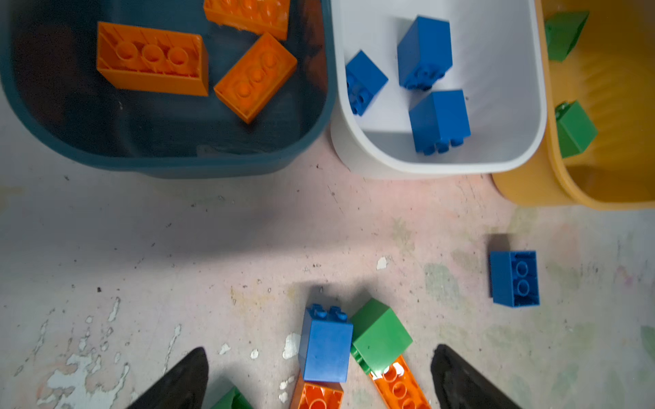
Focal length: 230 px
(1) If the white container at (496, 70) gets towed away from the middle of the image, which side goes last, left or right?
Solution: left
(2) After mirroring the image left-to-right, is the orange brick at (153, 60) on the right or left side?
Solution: right
